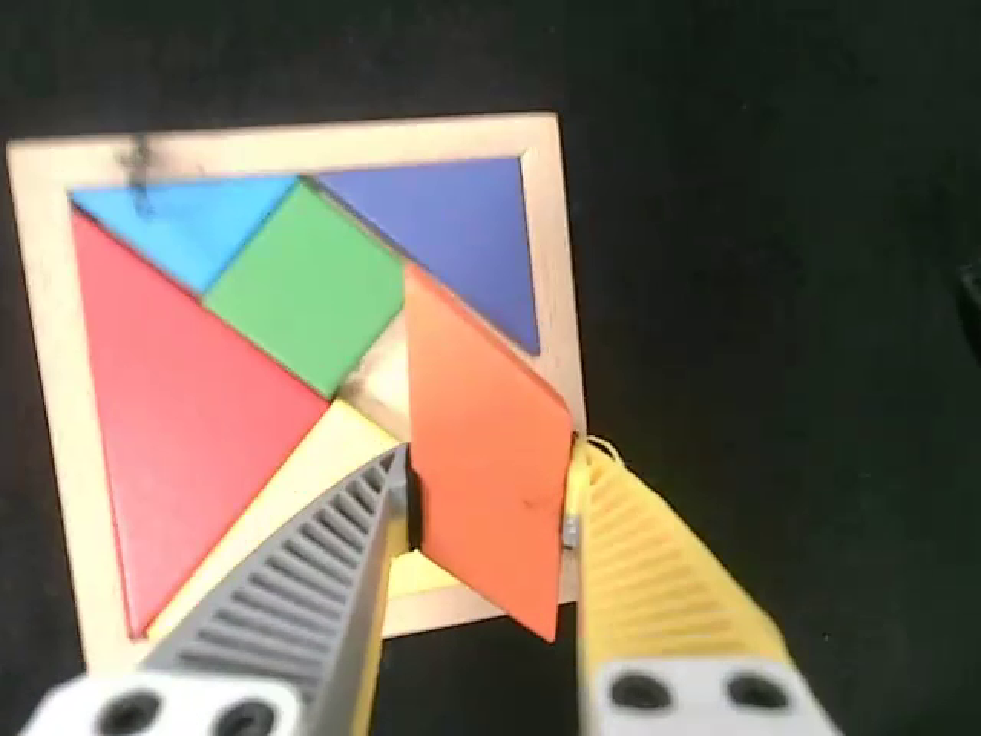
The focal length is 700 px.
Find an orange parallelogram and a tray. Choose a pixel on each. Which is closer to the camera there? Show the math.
Orange parallelogram: at (483, 400), depth ≈ 12.1 cm
Tray: at (308, 143), depth ≈ 16.3 cm
Compare the depths: 12.1 < 16.3
Closer: orange parallelogram
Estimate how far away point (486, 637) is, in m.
0.181
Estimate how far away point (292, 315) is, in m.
0.164
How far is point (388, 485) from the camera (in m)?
0.117
